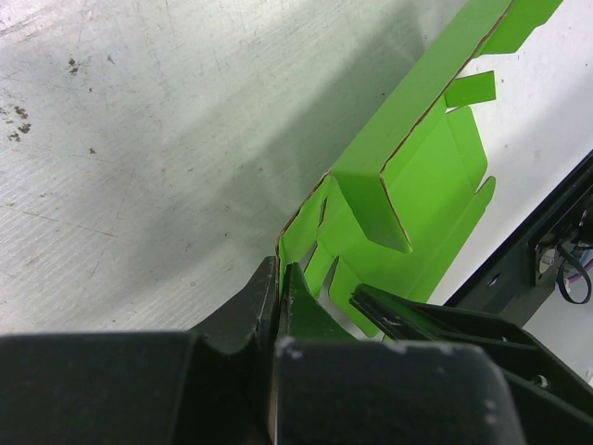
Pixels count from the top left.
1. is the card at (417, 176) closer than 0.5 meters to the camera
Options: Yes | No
Yes
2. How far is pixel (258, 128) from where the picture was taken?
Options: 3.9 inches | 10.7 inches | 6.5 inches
6.5 inches
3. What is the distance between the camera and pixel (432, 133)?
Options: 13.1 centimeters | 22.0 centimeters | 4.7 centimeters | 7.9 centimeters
22.0 centimeters
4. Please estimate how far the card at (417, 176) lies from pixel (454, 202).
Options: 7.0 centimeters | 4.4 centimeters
4.4 centimeters
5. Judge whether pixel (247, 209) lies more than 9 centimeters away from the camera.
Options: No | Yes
Yes
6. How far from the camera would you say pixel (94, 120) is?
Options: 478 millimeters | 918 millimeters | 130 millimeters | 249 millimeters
130 millimeters
